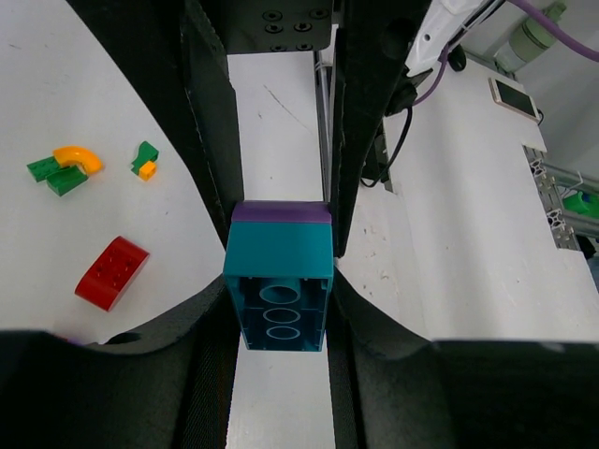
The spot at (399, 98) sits 0.455 metres from the camera.
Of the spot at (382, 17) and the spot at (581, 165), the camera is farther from the spot at (581, 165).
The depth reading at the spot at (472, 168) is 0.684 metres.
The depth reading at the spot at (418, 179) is 0.611 metres.
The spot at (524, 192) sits 0.731 metres from the camera.
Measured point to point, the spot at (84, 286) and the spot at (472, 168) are 0.652 metres apart.
